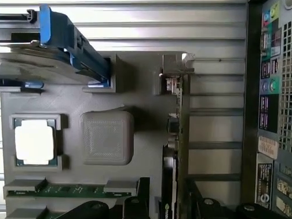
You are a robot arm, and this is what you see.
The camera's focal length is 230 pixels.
1. farther from camera: the gpu at 171,148 than the square silver chip at 34,142? Answer yes or no.
no
2. How far is the spot at 92,65 from me, looking through this camera? Report lengths in mm.
168
3. For this image, is the camera closer to the spot at 278,99 or not, when compared with the spot at 260,50? Answer yes or no.
yes
4. Estimate the real-world distance between the spot at 92,65 and the square silver chip at 34,142. Report lengths in mm.
135
5. How much farther away does the spot at 54,76 sit than the spot at 272,217? Report lengths in mm.
113
6. Distance between the gpu at 171,148 and the spot at 121,177 please
Report lengths in mm.
99
